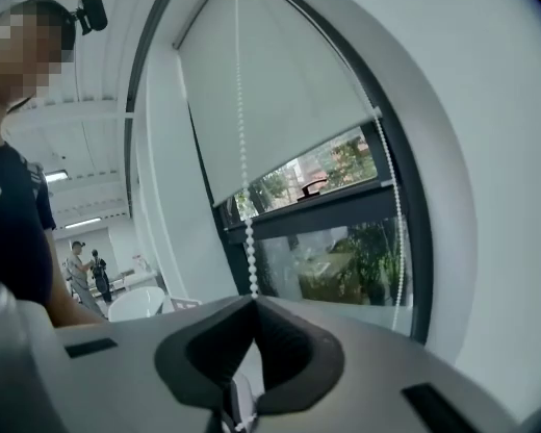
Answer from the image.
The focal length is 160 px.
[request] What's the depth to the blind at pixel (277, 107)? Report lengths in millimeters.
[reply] 415 mm
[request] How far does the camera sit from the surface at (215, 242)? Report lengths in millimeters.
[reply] 712 mm
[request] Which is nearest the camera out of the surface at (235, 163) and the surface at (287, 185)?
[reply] the surface at (235, 163)
